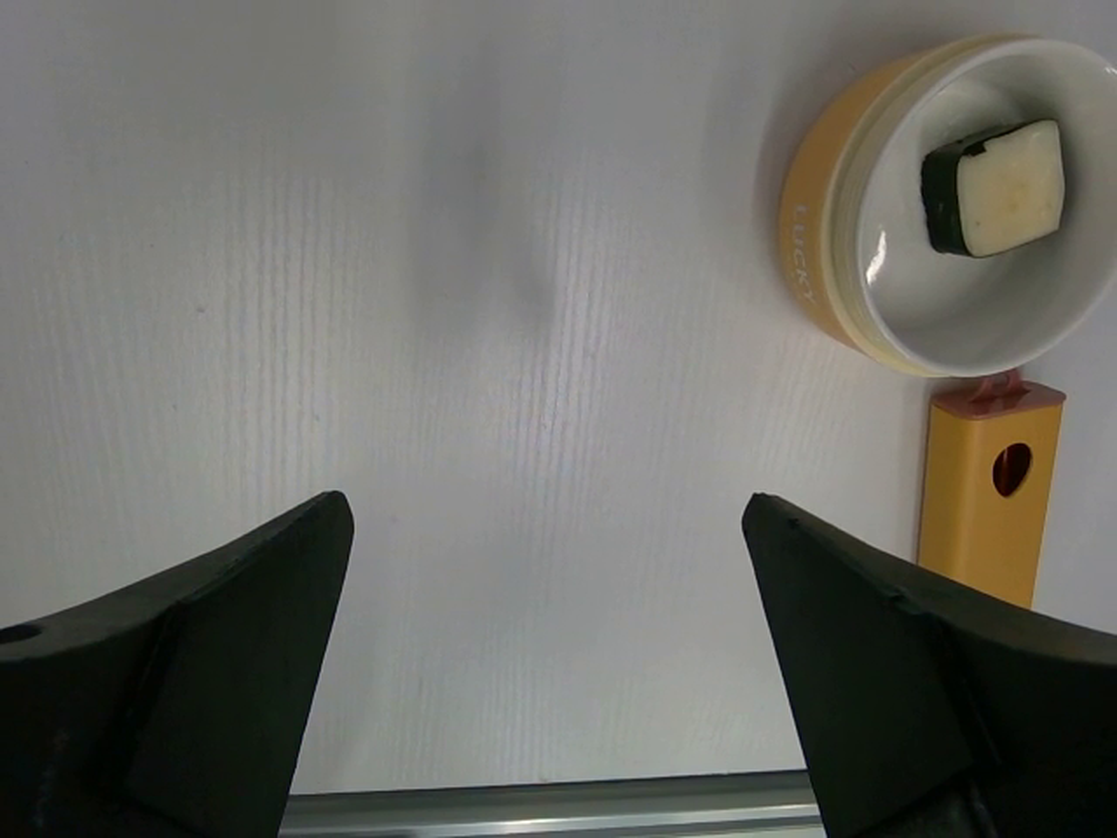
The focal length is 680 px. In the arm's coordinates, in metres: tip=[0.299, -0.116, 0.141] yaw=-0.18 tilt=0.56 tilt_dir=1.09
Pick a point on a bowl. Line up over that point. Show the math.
Bowl: at (929, 313)
Where the gripper would land: (496, 367)
Offset right in the image ≈ 0.174 m
Offset up in the image ≈ 0.022 m
Image right, in the arm's axes = (cos(yaw), sin(yaw)) = (cos(-0.18), sin(-0.18)) = (0.984, -0.179)
Image up, in the arm's axes = (-sin(yaw), cos(yaw)) = (0.179, 0.984)
Move = offset right × image right + offset up × image up = 0.174 × (0.984, -0.179) + 0.022 × (0.179, 0.984) = (0.175, -0.009) m
New position = tip + move = (0.299, -0.116) + (0.175, -0.009) = (0.474, -0.125) m
Length of the move = √(0.175² + (-0.009)²) = 0.175 m
Lined up before the move (within 0.02 m)? 0.175 ≥ 0.02, so no
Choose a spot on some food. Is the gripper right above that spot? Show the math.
Food: at (990, 184)
Where the gripper would land: (496, 367)
Offset right in the image ≈ 0.173 m
Offset up in the image ≈ 0.072 m
Image right, in the arm's axes = (cos(yaw), sin(yaw)) = (cos(-0.18), sin(-0.18)) = (0.984, -0.179)
Image up, in the arm's axes = (-sin(yaw), cos(yaw)) = (0.179, 0.984)
Move = offset right × image right + offset up × image up = 0.173 × (0.984, -0.179) + 0.072 × (0.179, 0.984) = (0.183, 0.040) m
New position = tip + move = (0.299, -0.116) + (0.183, 0.040) = (0.482, -0.076) m
Length of the move = √(0.183² + 0.040²) = 0.187 m
Lined up (within 0.02 m)? 0.187 ≥ 0.02, so no
